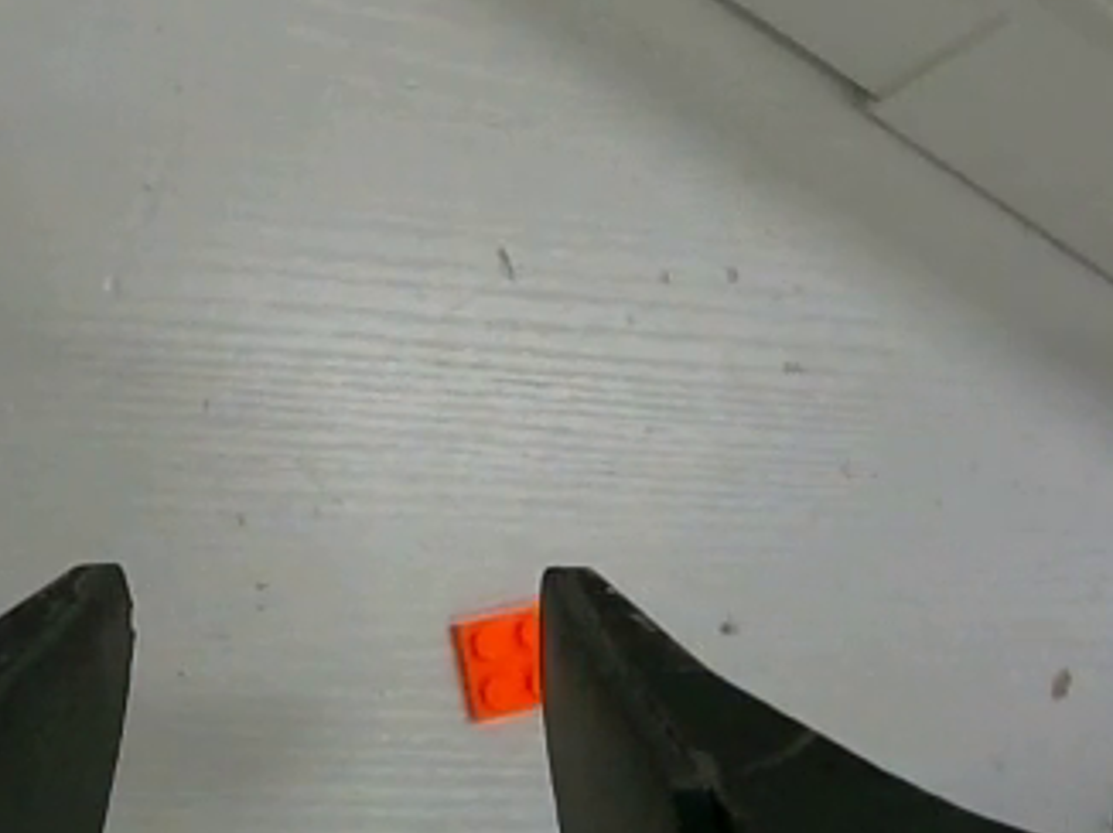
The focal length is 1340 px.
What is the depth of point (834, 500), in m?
0.24
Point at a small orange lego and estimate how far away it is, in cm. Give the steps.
Pixel: (500, 643)
Edge pixels: (494, 617), (514, 710)
Size in the image = √((514 − 494)² + (710 − 617)²) = 95 px
True size ≈ 1.5 cm
Distance from the camera = focal length × true size ÷ size in the image = 1340 × 1.5 ÷ 95 = 21.2 cm
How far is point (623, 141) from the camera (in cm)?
23.7
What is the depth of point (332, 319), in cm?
21.7
